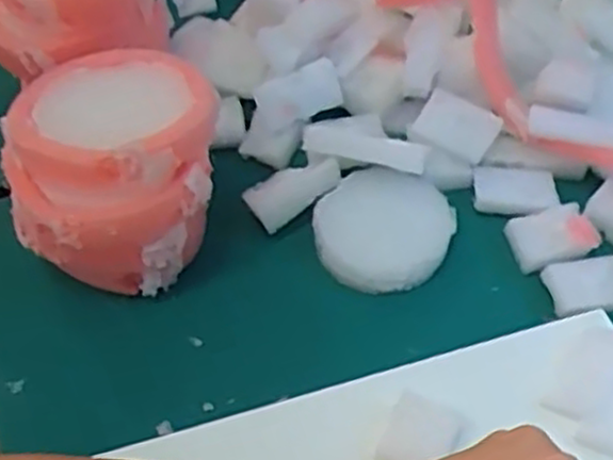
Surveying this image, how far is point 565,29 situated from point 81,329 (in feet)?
1.21

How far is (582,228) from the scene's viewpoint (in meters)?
0.46

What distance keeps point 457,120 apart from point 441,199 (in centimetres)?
5.8

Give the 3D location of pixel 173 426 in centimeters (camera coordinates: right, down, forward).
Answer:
(-6.8, 10.1, 41.0)

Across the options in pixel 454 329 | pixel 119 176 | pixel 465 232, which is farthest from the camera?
pixel 465 232

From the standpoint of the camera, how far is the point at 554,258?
1.512 feet

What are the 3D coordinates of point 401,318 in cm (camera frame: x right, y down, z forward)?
(5.2, 4.9, 44.7)

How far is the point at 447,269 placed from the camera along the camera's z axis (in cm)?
47.2

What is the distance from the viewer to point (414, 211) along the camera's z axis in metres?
0.47

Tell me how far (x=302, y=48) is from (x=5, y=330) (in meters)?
0.25

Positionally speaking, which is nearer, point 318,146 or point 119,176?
point 119,176

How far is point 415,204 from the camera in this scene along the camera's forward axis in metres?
0.47

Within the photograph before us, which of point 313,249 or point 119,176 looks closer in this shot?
point 119,176

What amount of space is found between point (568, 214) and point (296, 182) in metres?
0.16

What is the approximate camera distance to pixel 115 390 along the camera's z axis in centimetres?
43.0

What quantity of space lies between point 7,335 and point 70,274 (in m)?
0.05

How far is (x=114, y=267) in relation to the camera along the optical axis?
1.427 ft

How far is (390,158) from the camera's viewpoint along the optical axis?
490 millimetres

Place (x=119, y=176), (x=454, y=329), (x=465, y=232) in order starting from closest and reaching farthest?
1. (x=119, y=176)
2. (x=454, y=329)
3. (x=465, y=232)

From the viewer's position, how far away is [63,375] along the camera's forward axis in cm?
44.1

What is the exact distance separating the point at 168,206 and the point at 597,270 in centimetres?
23.8

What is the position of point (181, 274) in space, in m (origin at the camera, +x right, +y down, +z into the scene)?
(-0.073, 0.026, 0.474)

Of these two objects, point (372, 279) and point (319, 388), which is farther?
point (372, 279)
